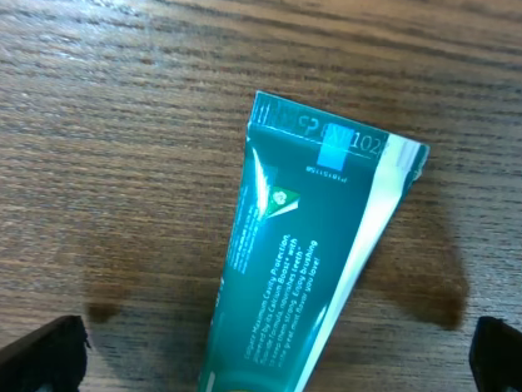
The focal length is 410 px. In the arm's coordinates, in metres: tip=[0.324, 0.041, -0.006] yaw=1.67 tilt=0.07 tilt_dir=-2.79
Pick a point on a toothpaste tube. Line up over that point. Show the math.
Toothpaste tube: pixel (298, 279)
Going straight down, the gripper lands at: (276, 336)
Gap right in the image: about 0.004 m
Gap up in the image: about 0.022 m
Image right, in the arm's axes = (cos(yaw), sin(yaw)) = (cos(1.67), sin(1.67)) = (-0.099, 0.995)
Image up, in the arm's axes = (-sin(yaw), cos(yaw)) = (-0.995, -0.099)
Move = gap right * image right + gap up * image up = 0.004 * (-0.099, 0.995) + 0.022 * (-0.995, -0.099) = (-0.022, 0.002) m
Goal = tip + move = (0.324, 0.041) + (-0.022, 0.002) = (0.302, 0.043) m
Length of the move = sqrt((-0.022)^2 + 0.002^2) = 0.022 m
Lined up before the move (within 0.02 m)? 0.022 >= 0.02, so no
